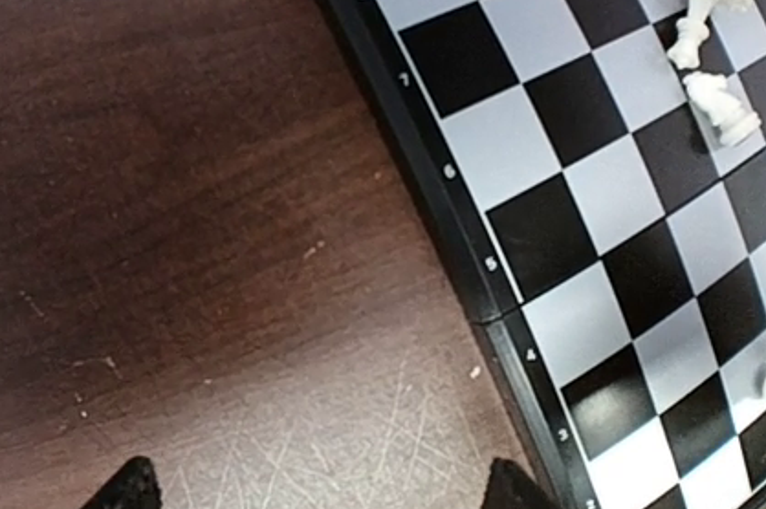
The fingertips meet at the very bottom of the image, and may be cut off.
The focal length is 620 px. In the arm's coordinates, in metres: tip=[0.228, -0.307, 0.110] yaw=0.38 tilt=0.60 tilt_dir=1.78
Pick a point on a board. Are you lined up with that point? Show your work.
Board: pixel (539, 110)
Where the gripper would land if lowered straight down: (288, 386)
Error right in the picture ~ 0.081 m
Error up in the picture ~ 0.088 m
Picture right, in the arm's axes = (cos(yaw), sin(yaw)) = (cos(0.38), sin(0.38)) = (0.929, 0.371)
Picture up, in the arm's axes = (-sin(yaw), cos(yaw)) = (-0.371, 0.929)
Move = error right * picture right + error up * picture up = 0.081 * (0.929, 0.371) + 0.088 * (-0.371, 0.929) = (0.043, 0.112) m
Target = tip + move = (0.228, -0.307) + (0.043, 0.112) = (0.271, -0.195) m
Distance to move = sqrt(0.043**2 + 0.112**2) = 0.120 m
Lined up (within 0.02 m)? 0.120 >= 0.02, so no
